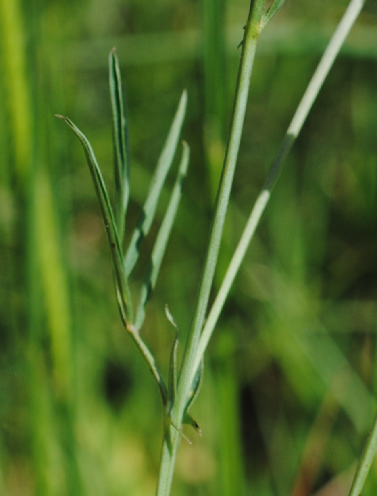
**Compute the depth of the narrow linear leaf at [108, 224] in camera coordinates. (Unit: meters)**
Approximately 0.160 meters.

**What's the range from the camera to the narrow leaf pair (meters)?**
Approximately 0.179 meters.

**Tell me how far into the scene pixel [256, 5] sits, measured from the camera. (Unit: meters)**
Approximately 0.145 meters.

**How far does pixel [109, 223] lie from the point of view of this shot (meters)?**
Approximately 0.159 meters.

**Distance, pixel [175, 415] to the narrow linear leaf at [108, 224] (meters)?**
Approximately 0.037 meters.

